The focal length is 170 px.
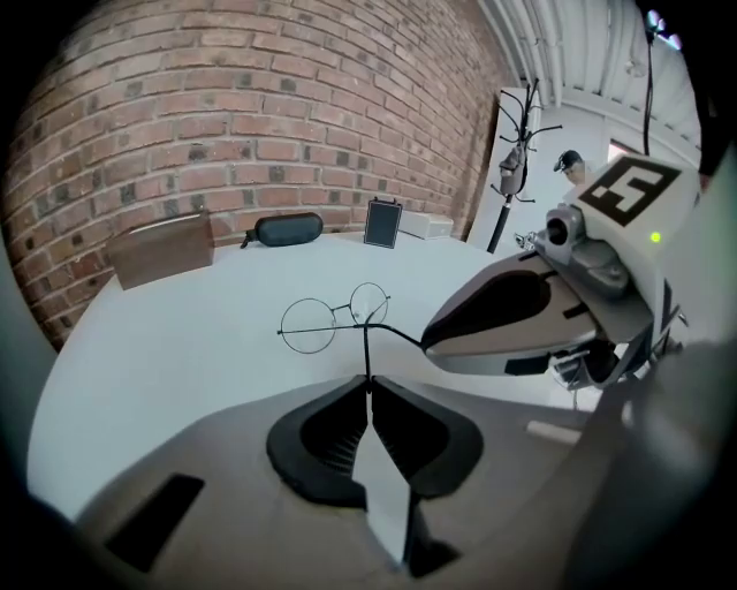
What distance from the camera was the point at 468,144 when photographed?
78.1 centimetres

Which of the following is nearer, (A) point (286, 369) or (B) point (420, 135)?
(A) point (286, 369)

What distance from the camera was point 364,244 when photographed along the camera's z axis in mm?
467

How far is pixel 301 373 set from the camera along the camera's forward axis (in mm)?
142

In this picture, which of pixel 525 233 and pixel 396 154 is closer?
pixel 396 154

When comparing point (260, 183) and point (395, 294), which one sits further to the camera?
point (260, 183)

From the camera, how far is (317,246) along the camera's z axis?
414 millimetres

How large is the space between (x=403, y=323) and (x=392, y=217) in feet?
1.010

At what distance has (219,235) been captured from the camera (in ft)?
1.108

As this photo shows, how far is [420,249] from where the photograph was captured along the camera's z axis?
0.514m

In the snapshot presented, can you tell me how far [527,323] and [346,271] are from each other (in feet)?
0.916

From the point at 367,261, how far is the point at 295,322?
222 mm

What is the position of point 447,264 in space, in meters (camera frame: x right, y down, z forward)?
(0.210, -0.070, 0.435)

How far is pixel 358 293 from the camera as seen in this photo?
26.2 centimetres

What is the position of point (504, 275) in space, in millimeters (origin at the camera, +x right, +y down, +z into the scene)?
(97, -11, 105)

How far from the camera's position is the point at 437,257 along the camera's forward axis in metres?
0.472

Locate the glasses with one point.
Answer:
[333,320]

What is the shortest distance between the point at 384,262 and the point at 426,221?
347 mm
